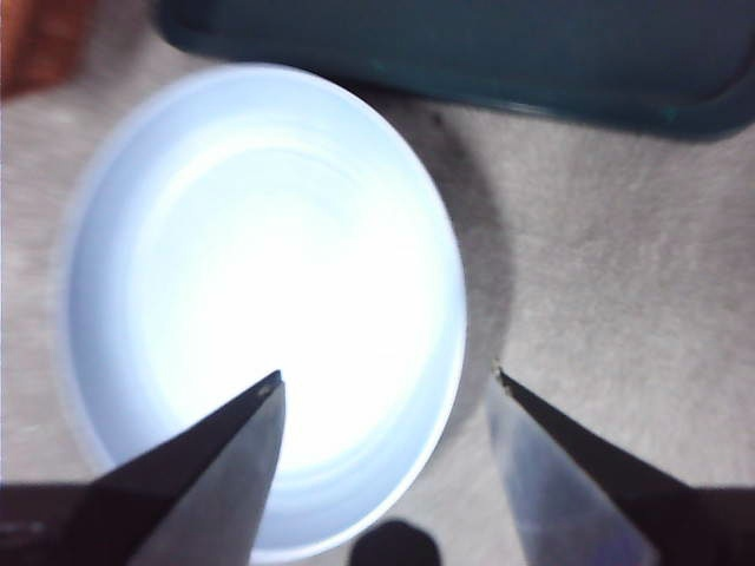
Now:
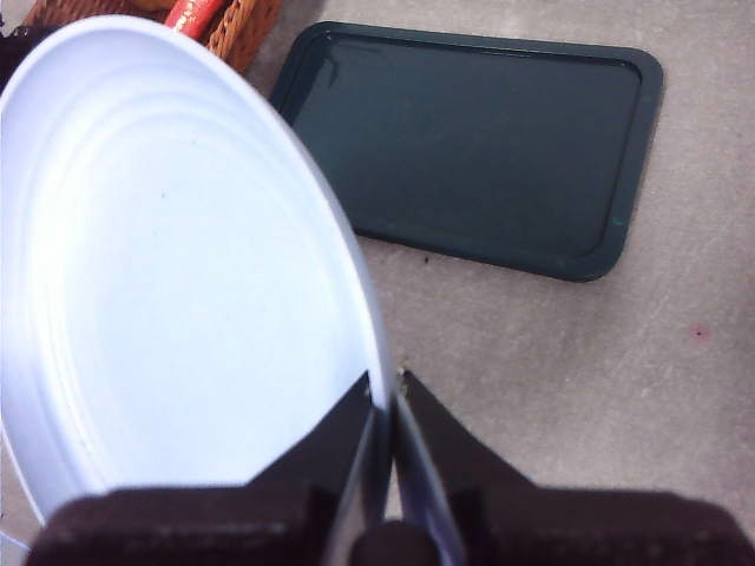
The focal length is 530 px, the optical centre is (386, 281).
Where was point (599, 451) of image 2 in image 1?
[711, 427]
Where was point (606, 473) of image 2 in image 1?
[719, 460]
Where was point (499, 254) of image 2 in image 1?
[558, 101]
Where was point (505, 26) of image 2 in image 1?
out of view
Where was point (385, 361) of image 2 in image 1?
moved
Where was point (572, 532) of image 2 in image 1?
on the gripper
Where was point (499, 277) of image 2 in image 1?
[557, 143]
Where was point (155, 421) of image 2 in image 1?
out of view
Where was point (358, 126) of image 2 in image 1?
out of view
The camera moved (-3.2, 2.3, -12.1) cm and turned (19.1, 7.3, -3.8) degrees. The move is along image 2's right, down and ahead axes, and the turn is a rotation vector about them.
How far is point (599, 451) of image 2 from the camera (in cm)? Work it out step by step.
Match in image 1: (711, 427)
Lens distortion: small
Corrected for the turn = (711, 427) rotated by (-19.1, -7.3, 3.8) degrees = (652, 648)
Disparity in y = 648 − 451 = 197 px
Pixels from centre = 648 − 281 = 367 px
Depth = (focal length × move down − pixels from centre × move ahead) / disparity = (530 × 2.3 − 367 × (-12.1)) / 197 = (1219 − (-4440.7)) / 197 = 5659.7 / 197 = 28.7 cm
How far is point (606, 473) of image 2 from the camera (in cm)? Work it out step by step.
Match in image 1: (719, 460)
Lens distortion: small
Corrected for the turn = (719, 460) rotated by (-19.1, -7.3, 3.8) degrees = (665, 691)
Disparity in y = 691 − 473 = 218 px
Pixels from centre = 691 − 281 = 410 px
Depth = (focal length × move down − pixels from centre × move ahead) / disparity = (530 × 2.3 − 410 × (-12.1)) / 218 = (1219 − (-4961)) / 218 = 6180 / 218 = 28.3 cm
